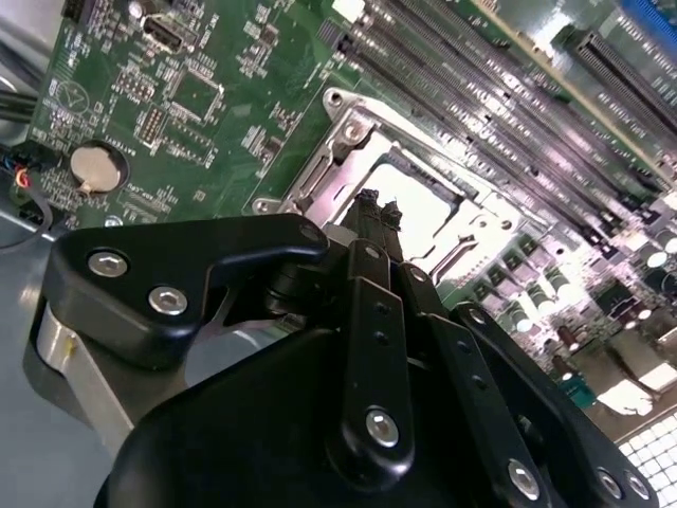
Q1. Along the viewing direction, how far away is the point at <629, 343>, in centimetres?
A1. 21.2

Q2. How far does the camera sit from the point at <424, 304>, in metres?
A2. 0.109

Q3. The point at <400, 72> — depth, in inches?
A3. 6.1

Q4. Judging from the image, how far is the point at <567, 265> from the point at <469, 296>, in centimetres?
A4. 4.8

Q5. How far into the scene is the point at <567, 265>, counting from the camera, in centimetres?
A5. 20.0

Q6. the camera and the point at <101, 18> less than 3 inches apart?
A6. no

